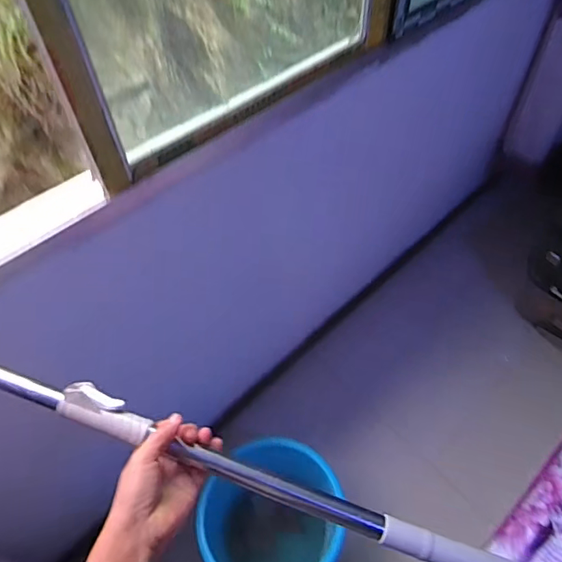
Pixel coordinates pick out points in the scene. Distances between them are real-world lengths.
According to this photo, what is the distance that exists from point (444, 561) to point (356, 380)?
1609mm

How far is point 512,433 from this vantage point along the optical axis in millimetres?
1723

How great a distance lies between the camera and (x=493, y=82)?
5.557ft

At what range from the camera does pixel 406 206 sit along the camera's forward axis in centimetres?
185.7

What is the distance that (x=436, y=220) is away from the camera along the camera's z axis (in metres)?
1.928

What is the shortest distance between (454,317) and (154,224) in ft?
4.152

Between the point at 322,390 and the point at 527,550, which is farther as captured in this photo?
the point at 322,390

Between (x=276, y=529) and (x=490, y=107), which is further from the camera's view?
(x=490, y=107)

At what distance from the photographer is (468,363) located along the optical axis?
6.227ft

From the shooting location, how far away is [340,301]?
1.916 m

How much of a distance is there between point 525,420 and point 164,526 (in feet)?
5.275

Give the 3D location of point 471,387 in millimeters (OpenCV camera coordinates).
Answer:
(748, 417, 1881)

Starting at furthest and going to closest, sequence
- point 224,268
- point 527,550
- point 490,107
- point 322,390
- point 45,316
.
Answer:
point 322,390, point 490,107, point 224,268, point 45,316, point 527,550

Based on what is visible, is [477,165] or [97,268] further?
[477,165]

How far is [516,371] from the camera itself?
1773 mm

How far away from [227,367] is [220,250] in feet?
1.195

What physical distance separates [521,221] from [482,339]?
1.589ft

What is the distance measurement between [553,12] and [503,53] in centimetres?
18.4

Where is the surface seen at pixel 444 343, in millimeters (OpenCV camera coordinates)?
(671, 254, 1964)

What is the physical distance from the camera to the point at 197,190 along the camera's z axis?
1320 mm

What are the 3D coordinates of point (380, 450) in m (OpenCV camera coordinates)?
(0.411, 0.700, 2.002)

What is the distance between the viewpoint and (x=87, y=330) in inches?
48.19

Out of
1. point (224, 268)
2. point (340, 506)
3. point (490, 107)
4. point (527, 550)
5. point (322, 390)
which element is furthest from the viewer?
point (322, 390)
